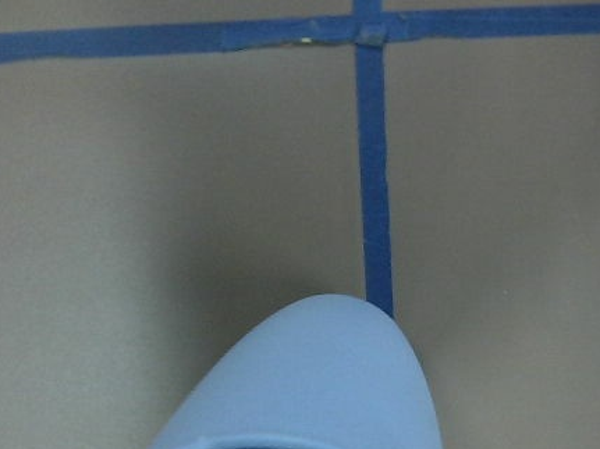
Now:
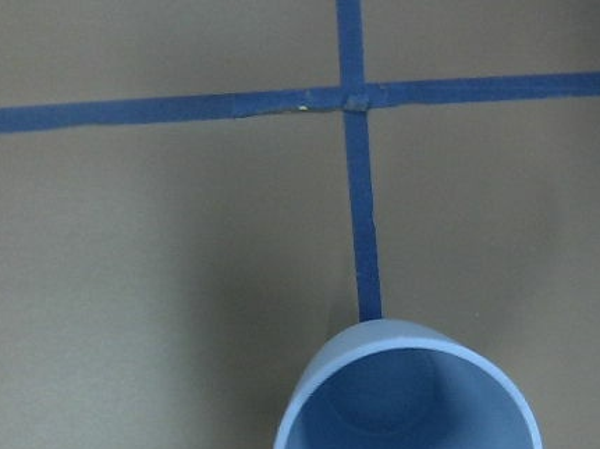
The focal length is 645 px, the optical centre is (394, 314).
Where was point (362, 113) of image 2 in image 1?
[378, 48]
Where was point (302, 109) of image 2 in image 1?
[306, 41]
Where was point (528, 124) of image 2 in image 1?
[576, 68]
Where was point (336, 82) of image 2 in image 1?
[347, 10]
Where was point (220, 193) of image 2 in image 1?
[204, 142]
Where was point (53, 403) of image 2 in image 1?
[8, 383]
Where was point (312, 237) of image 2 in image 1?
[313, 197]
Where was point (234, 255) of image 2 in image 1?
[220, 216]
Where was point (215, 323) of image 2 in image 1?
[196, 295]
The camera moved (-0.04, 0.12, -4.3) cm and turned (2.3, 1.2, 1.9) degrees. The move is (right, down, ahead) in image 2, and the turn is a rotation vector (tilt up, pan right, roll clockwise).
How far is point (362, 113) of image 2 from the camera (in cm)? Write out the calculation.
In image 1: (378, 48)
Lens distortion: small
With the camera's turn undone = (378, 48) rotated by (-2.3, -1.2, -1.9) degrees = (357, 78)
Parallax in y = 78 − 113 = -35 px
Pixels from centre = 78 − 314 = -236 px
Depth = (focal length × move down − pixels from centre × move ahead) ÷ parallax = (645 × 0.12 − (-236) × (-4.3)) ÷ (-35) = (77.4 − 1014.8) ÷ (-35) = -937.4 ÷ (-35) = 26.8 cm
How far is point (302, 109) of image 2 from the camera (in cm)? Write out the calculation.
In image 1: (306, 41)
Lens distortion: small
With the camera's turn undone = (306, 41) rotated by (-2.3, -1.2, -1.9) degrees = (285, 73)
Parallax in y = 73 − 109 = -36 px
Pixels from centre = 73 − 314 = -241 px
Depth = (focal length × move down − pixels from centre × move ahead) ÷ parallax = (645 × 0.12 − (-241) × (-4.3)) ÷ (-36) = (77.4 − 1036.3) ÷ (-36) = -958.9 ÷ (-36) = 26.6 cm
